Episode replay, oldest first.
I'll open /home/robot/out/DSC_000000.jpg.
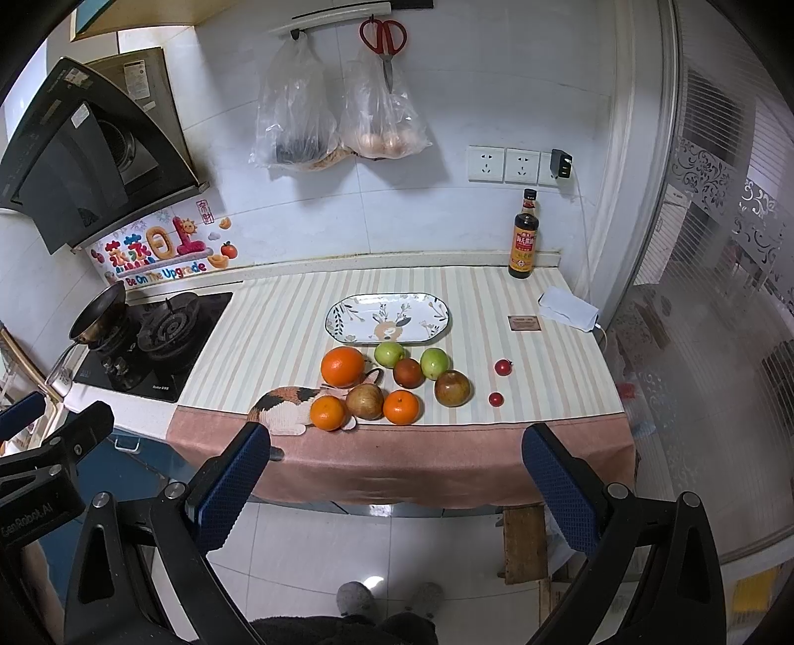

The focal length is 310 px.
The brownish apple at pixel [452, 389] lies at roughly 528 mm from the camera.
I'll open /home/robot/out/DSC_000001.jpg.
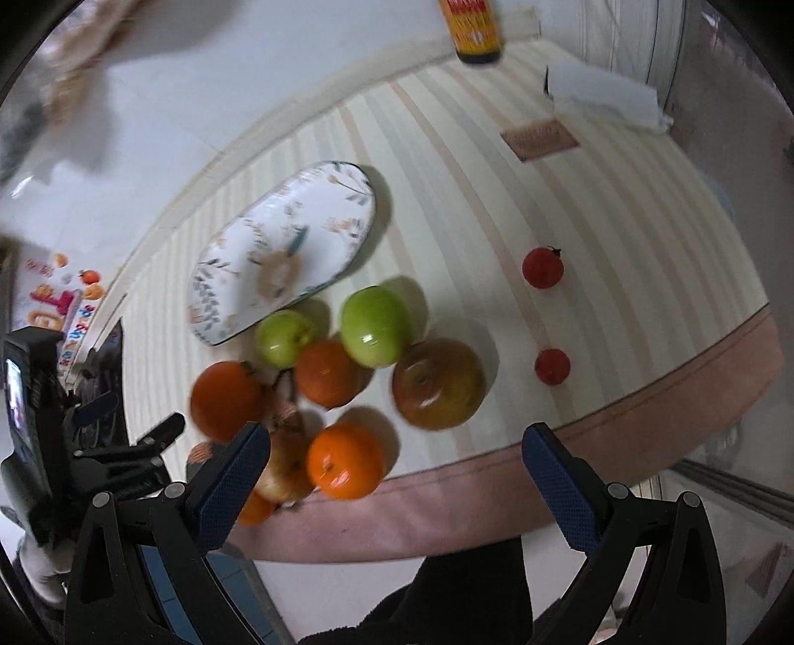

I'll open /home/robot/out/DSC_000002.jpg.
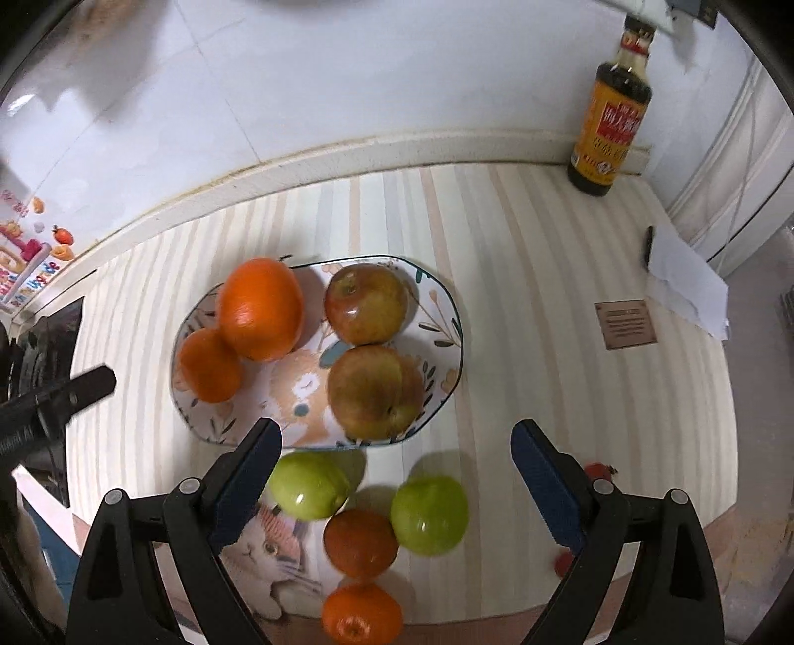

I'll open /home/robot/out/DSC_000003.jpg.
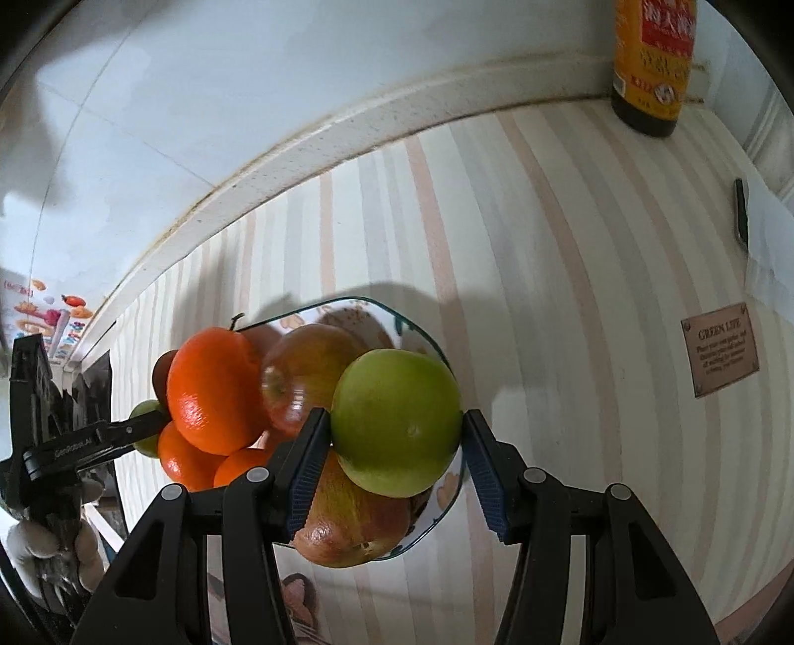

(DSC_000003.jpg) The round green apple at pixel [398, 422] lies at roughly 97 mm from the camera.
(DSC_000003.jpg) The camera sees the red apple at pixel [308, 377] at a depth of 137 mm.
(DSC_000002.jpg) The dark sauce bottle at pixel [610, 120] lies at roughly 198 mm from the camera.
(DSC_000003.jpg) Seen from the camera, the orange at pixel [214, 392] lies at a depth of 157 mm.
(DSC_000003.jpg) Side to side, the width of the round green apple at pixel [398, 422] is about 47 mm.
